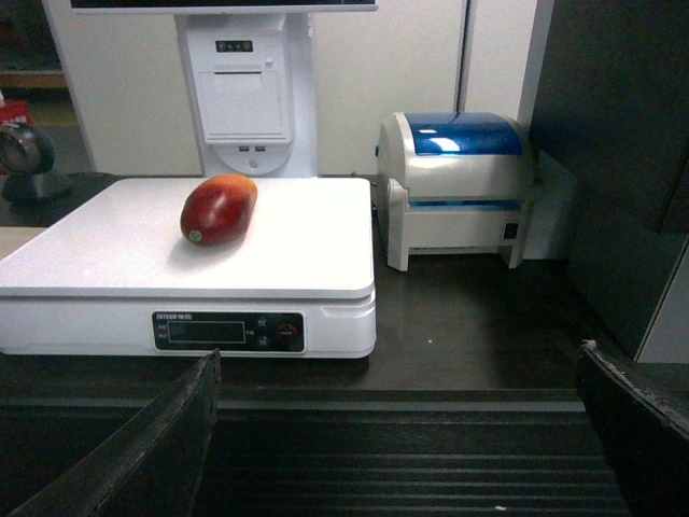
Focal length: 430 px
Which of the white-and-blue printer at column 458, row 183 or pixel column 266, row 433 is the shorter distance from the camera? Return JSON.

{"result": "pixel column 266, row 433"}

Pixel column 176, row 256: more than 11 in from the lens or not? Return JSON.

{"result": true}

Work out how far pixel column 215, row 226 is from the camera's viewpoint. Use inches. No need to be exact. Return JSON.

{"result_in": 16}

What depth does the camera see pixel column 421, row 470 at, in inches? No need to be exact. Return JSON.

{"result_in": 17}

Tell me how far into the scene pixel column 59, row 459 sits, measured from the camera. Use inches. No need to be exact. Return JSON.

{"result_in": 16}

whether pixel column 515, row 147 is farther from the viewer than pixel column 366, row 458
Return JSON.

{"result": true}

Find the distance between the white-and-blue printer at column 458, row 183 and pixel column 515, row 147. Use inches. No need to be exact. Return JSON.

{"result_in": 3}

